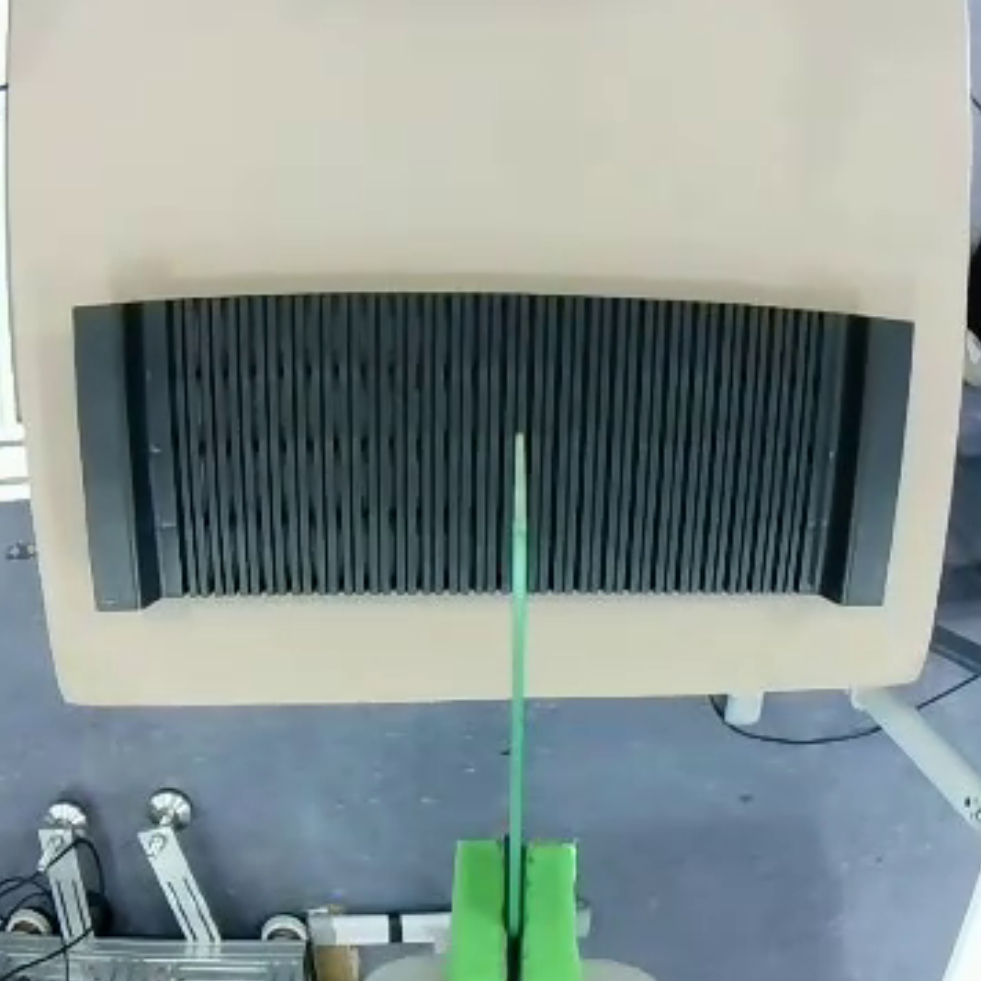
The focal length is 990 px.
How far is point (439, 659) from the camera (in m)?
0.63
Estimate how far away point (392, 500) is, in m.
0.58
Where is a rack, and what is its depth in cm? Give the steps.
Position in the image: (307, 442)
Edge pixels: (492, 292), (495, 589)
Size in pixels = sqrt((495 - 492)^2 + (589 - 292)^2) = 297 px
Physical size: about 17.8 cm
Distance = focal length * physical size / size in pixels = 990 * 17.8 / 297 = 59.3 cm
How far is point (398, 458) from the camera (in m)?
0.57
